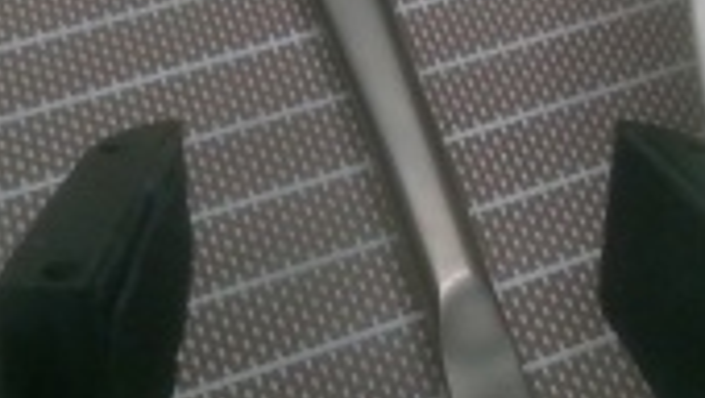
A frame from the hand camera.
Operator: Camera distance of the placemat @ (51,10), in centimeters? Digits only.
Robot: 14.8
Operator: Camera distance of the surface at (255,138), in centimeters? Digits only.
Robot: 14.5
Operator: Camera distance of the fork @ (408,196), in centimeters? Digits only.
Robot: 14.3
Operator: Camera distance of the surface at (694,126), in centimeters? Digits only.
Robot: 15.4
Operator: Camera distance of the surface at (80,325), in centimeters? Digits only.
Robot: 7.3
